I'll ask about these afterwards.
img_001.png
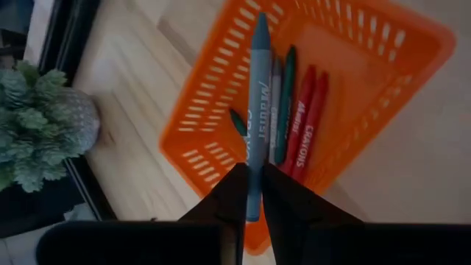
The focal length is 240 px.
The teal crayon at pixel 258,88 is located 4.0 centimetres from the end effector's fingertips.
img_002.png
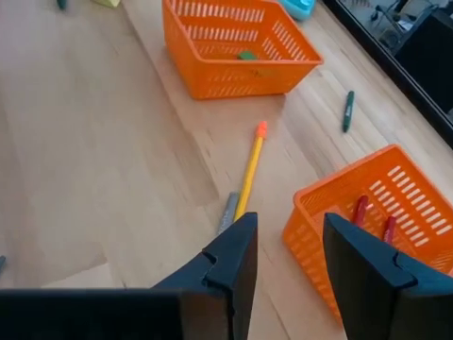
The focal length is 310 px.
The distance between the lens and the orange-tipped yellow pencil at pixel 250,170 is 27.8 centimetres.
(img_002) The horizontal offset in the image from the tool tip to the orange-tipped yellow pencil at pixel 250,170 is 2.5 centimetres to the left.
